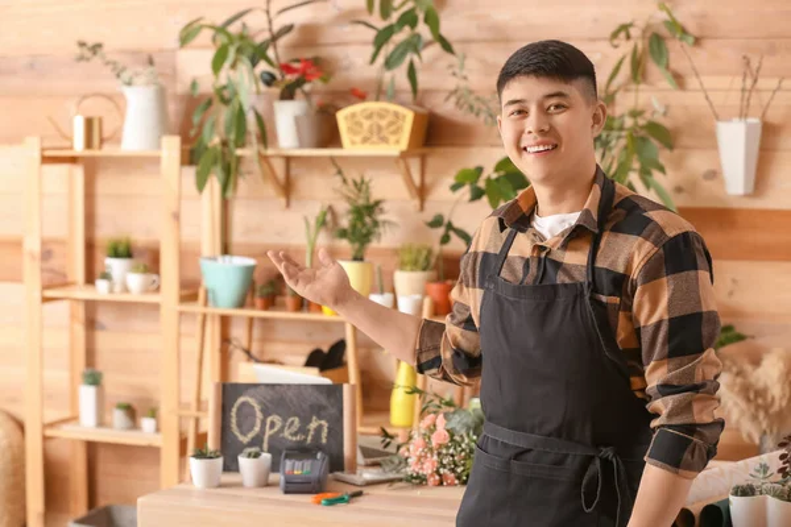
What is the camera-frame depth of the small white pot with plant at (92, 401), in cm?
416.0
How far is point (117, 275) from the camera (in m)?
4.117
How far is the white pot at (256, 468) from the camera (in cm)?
244.1
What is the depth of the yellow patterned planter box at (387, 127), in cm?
370.3
